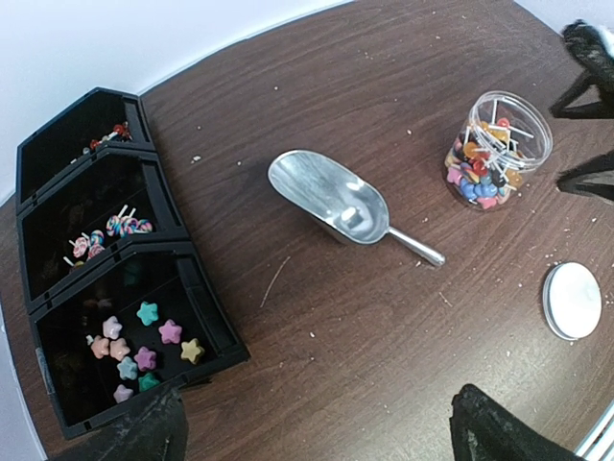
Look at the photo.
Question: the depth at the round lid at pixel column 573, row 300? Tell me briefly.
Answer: From the lens, the round lid at pixel column 573, row 300 is about 10.5 in away.

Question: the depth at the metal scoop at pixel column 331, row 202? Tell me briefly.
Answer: From the lens, the metal scoop at pixel column 331, row 202 is about 11.4 in away.

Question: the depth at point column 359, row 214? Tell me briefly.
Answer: From the lens, point column 359, row 214 is about 11.9 in away.

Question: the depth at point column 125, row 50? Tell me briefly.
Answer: From the lens, point column 125, row 50 is about 13.6 in away.

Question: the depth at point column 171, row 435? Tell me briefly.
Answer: From the lens, point column 171, row 435 is about 3.2 in away.

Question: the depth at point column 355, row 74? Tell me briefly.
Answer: From the lens, point column 355, row 74 is about 15.4 in away.

